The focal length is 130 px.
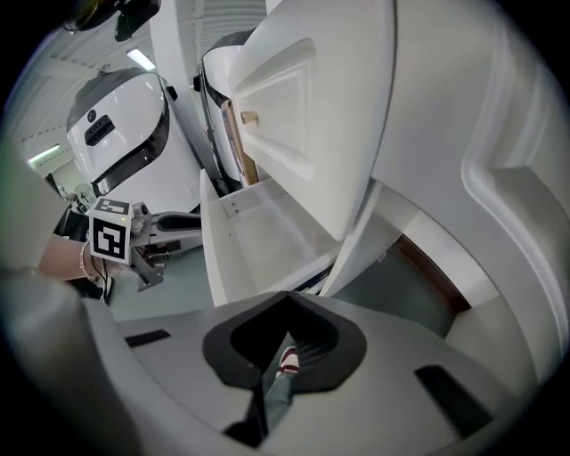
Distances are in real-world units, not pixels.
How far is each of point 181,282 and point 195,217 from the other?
27.42 inches

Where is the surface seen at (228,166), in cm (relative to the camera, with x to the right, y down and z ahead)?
(-37.3, -39.3, 75.4)

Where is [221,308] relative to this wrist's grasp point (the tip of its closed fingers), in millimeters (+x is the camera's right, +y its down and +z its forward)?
(-35, -3, -34)

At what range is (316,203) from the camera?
14.3 centimetres

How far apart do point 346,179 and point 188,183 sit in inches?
32.28

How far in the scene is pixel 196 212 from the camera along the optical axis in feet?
2.302

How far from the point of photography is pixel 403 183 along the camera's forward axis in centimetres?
6.2

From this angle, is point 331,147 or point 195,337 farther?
point 331,147

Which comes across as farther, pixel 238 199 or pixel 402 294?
pixel 402 294

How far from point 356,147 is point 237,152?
0.456 m

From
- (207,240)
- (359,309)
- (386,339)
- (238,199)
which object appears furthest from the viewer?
(238,199)

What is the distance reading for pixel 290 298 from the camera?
95 mm

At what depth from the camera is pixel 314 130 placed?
0.313 ft

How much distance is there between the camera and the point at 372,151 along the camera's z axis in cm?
6.7

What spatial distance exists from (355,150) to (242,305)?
125 mm

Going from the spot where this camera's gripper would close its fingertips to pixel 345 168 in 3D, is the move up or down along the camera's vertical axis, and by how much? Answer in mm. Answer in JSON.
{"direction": "up", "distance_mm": 97}

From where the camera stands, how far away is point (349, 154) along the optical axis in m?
0.080

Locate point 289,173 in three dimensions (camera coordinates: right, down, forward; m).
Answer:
(0.001, -0.074, 0.170)

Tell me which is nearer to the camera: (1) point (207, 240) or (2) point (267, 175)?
(1) point (207, 240)

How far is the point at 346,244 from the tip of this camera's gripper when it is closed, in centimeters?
10.7

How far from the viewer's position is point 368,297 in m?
0.532

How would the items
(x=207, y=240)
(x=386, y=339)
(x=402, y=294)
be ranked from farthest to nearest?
(x=402, y=294)
(x=207, y=240)
(x=386, y=339)

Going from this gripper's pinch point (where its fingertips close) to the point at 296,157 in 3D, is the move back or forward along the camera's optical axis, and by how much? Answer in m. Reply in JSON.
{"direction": "forward", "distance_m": 0.034}

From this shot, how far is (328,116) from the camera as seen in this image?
0.252ft

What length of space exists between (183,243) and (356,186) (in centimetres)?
23.4

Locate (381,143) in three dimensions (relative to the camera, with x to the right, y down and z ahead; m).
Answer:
(0.054, -0.049, 0.061)

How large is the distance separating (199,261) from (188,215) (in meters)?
0.627
